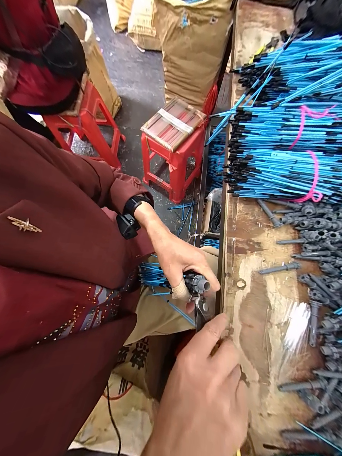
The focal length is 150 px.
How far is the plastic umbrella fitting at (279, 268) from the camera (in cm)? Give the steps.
Edge pixels: (258, 271), (300, 265)
True size: about 10.3 cm
Size in pixels = sqrt((300 - 258)^2 + (271 - 265)^2) = 42 px
Depth = focal length * true size / size in pixels = 150 * 10.3 / 42 = 36.8 cm
